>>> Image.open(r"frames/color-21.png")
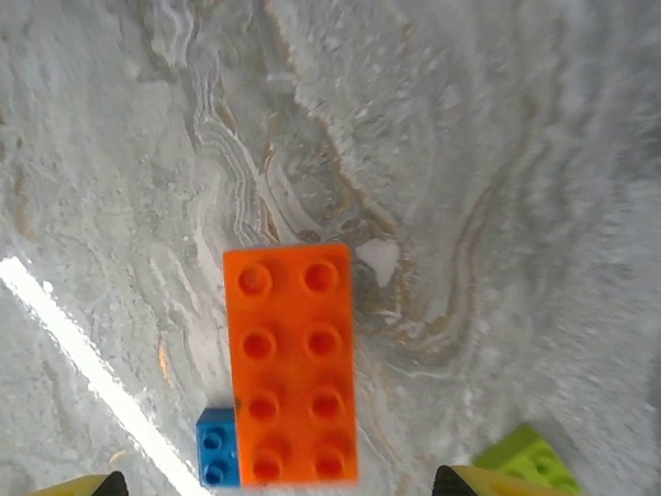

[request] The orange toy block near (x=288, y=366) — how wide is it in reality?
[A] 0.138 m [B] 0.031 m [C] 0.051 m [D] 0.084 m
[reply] B
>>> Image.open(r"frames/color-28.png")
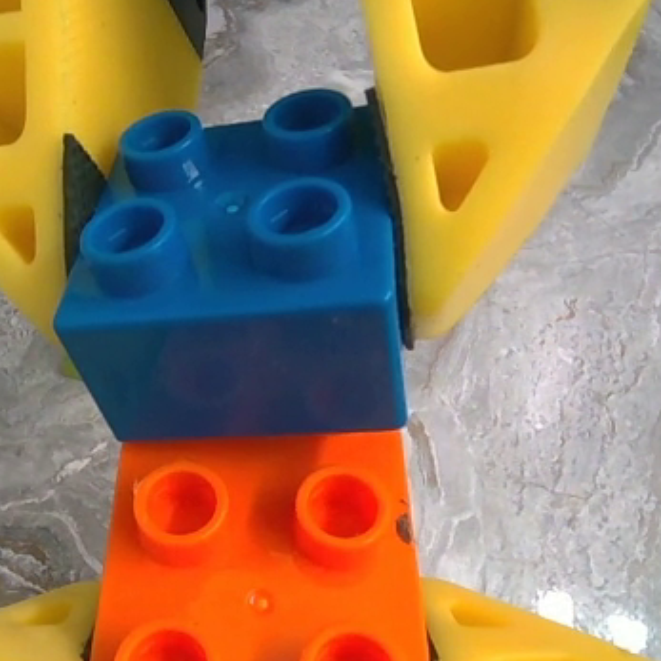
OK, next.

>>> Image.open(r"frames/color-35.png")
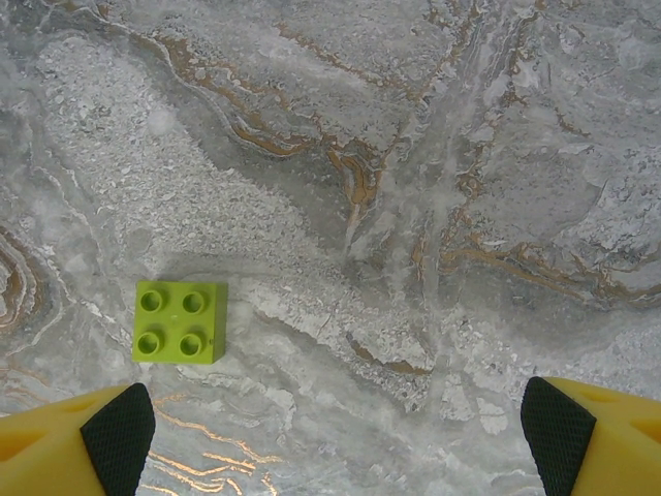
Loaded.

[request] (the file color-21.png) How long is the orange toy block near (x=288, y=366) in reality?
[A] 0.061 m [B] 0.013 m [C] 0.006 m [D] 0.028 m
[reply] A
